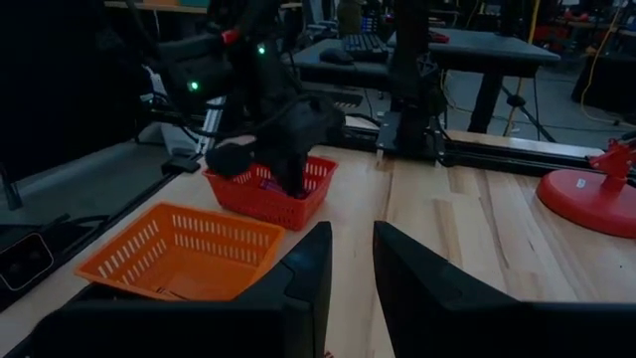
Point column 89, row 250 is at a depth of 36.9 centimeters.
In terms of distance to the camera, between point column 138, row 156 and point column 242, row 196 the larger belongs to point column 138, row 156.
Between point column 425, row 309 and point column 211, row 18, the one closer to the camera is point column 425, row 309.
